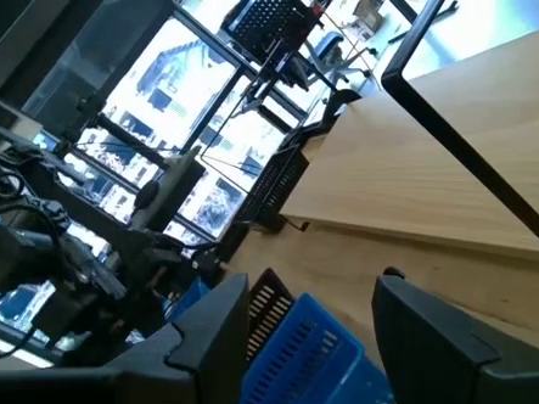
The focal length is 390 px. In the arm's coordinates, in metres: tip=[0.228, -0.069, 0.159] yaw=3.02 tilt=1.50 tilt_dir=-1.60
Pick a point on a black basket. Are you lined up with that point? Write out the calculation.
Black basket: at (273, 299)
Going straight down, the gripper lands: below the picture
Error right in the picture ≈ -0.176 m
Error up in the picture ≈ 0.265 m
Picture right, in the arm's axes = (cos(yaw), sin(yaw)) = (cos(3.02), sin(3.02)) = (-0.993, 0.121)
Picture up, in the arm's axes = (-sin(yaw), cos(yaw)) = (-0.121, -0.993)
Move = error right * picture right + error up * picture up = -0.176 * (-0.993, 0.121) + 0.265 * (-0.121, -0.993) = (0.143, -0.284) m
New position = tip + move = (0.228, -0.069) + (0.143, -0.284) = (0.371, -0.353) m
Distance to move = sqrt(0.143^2 + (-0.284)^2) = 0.318 m
Lined up (within 0.02 m)? 0.318 >= 0.02, so no
